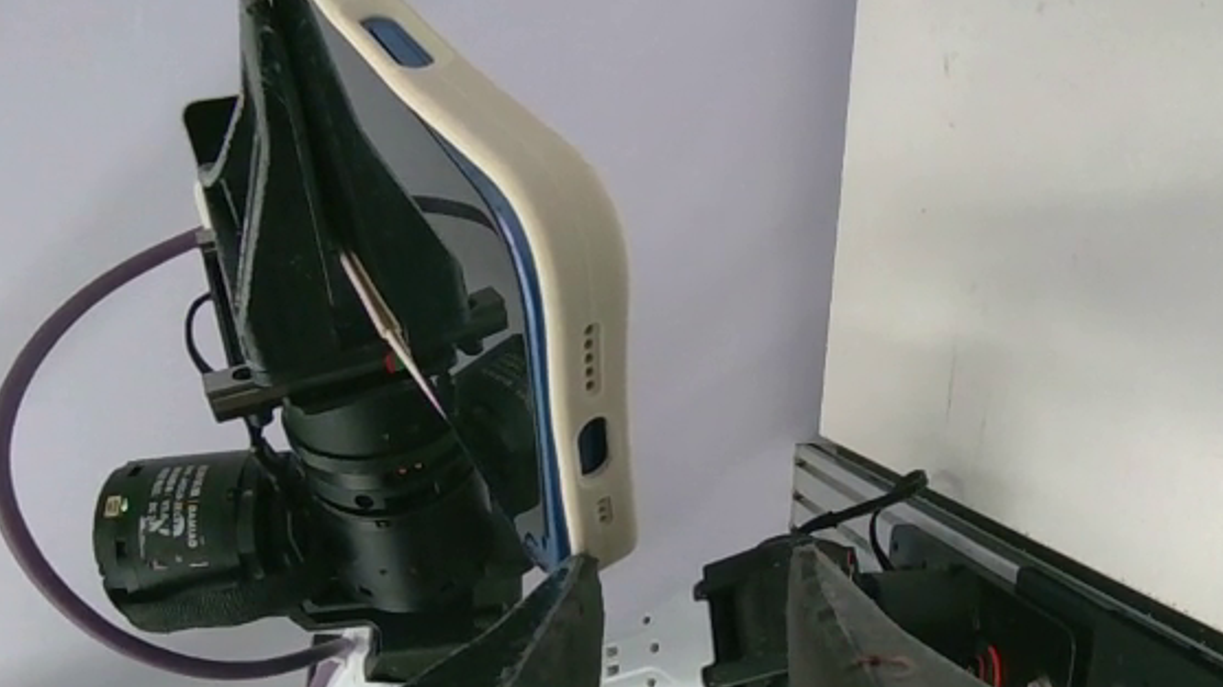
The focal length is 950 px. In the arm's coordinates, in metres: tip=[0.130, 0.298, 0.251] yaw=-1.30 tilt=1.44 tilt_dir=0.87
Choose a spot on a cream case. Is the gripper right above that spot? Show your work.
Cream case: at (569, 246)
Going straight down, the gripper lands: right of the picture
Error right in the picture ≈ 0.016 m, ignoring height (the point only appears left of the landing spot because of the viewpoint)
Error up in the picture ≈ 0.045 m
Picture right, in the arm's axes = (cos(yaw), sin(yaw)) = (cos(-1.30), sin(-1.30)) = (0.267, -0.964)
Picture up, in the arm's axes = (-sin(yaw), cos(yaw)) = (0.964, 0.267)
Move = error right × picture right + error up × picture up = 0.016 × (0.267, -0.964) + 0.045 × (0.964, 0.267) = (0.048, -0.003) m
Goal = tip + move = (0.130, 0.298) + (0.048, -0.003) = (0.178, 0.295) m
Distance to move = √(0.048² + (-0.003)²) = 0.048 m
Lined up (within 0.02 m)? 0.048 ≥ 0.02, so no
